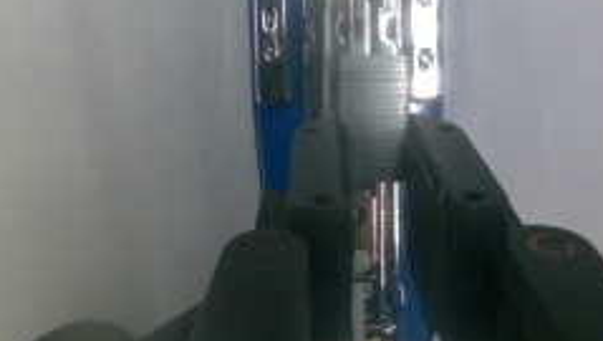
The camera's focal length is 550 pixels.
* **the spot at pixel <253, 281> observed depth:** 7 centimetres.
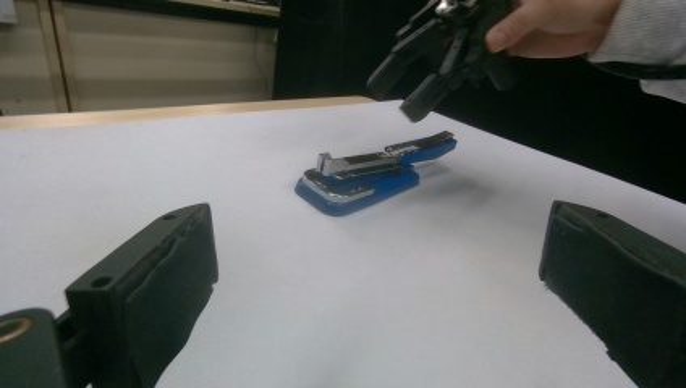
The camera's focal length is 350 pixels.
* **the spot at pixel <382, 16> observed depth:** 115 centimetres.
